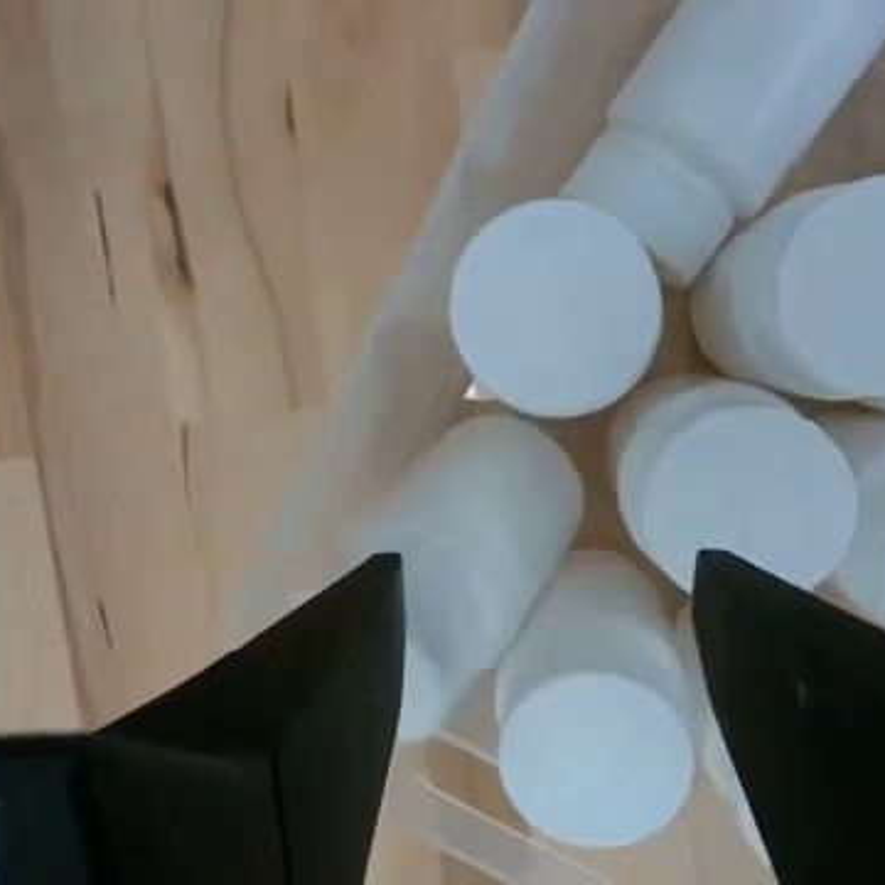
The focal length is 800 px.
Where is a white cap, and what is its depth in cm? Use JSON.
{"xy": [559, 310], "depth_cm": 13.5}
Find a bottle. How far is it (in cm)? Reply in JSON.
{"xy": [755, 62], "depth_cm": 15.6}
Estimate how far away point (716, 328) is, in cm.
16.2
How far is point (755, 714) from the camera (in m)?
0.086
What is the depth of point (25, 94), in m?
0.213
